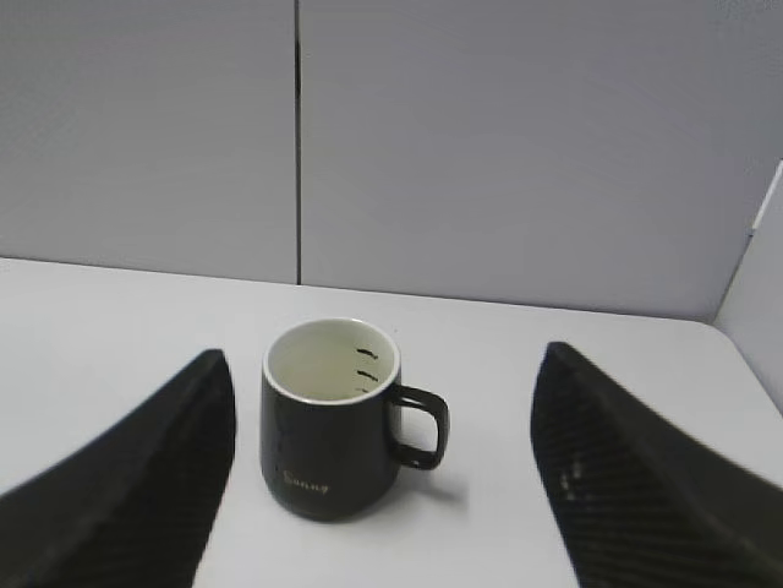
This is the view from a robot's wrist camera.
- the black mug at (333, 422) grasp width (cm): 9.7
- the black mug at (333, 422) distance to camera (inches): 12.5
